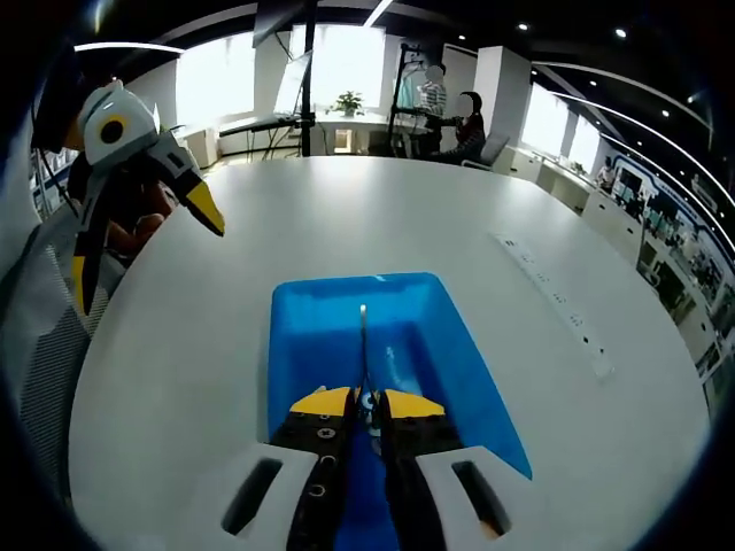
**Question:** Need to know the nearer one: pixel (393, 243) or pixel (466, 321).
**Answer:** pixel (466, 321)

**Question:** Work out how far pixel (349, 75) is from the camera's viewpoint. Roughly is fine.
**Answer:** 286cm

**Question:** Pixel (209, 127) — depth? Roughly is fine.
**Answer:** 276cm

**Question:** When you look at this picture and think about how far things are from the camera, which would you say is nearer, pixel (213, 219) or pixel (541, 265)?
**Answer:** pixel (213, 219)

**Question:** How far off is pixel (286, 168) from whoever took this picture? Roughly is fine.
**Answer:** 54cm

**Question:** Distance, pixel (541, 265) to pixel (213, 219)? Roughly is fine.
**Answer:** 42cm

**Question:** Kindly provide the distance between pixel (393, 243) and pixel (209, 127). Roughly is fine.
**Answer:** 439cm

